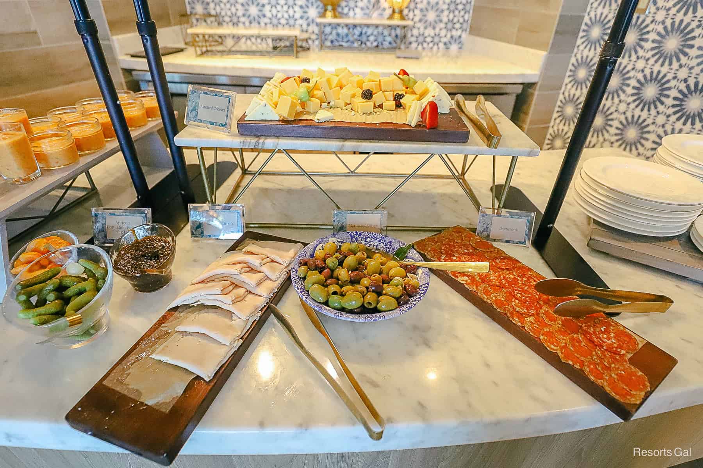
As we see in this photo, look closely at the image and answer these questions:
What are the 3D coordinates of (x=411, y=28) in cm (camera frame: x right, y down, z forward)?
(47, -160, 288)

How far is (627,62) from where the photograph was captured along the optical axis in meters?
1.73

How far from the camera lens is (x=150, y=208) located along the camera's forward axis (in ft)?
3.69

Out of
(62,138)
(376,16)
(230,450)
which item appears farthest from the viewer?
(376,16)

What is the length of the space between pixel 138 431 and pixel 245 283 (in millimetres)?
324

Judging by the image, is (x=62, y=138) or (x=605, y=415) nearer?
(x=605, y=415)

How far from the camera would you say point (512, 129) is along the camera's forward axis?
105 centimetres

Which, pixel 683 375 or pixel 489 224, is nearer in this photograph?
pixel 683 375

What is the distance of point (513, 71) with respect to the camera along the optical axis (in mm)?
2355

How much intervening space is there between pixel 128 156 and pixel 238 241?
1.37 feet

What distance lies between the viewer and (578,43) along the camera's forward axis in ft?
6.88

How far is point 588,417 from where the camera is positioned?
0.67m

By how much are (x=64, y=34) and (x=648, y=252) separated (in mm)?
2406

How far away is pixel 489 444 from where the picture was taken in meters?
0.74

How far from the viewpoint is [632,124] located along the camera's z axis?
1782 millimetres

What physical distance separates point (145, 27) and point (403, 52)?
7.09 ft

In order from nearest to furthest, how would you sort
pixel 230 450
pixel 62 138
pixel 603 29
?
pixel 230 450, pixel 62 138, pixel 603 29

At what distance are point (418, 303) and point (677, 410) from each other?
23.4 inches

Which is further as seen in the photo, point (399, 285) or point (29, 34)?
point (29, 34)

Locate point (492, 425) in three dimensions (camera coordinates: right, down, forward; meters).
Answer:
(0.24, 0.33, 0.64)

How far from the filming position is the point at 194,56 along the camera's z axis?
2504mm

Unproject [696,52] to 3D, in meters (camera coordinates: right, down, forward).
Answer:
(1.38, -0.73, 1.48)

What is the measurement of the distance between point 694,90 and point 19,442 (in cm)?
235
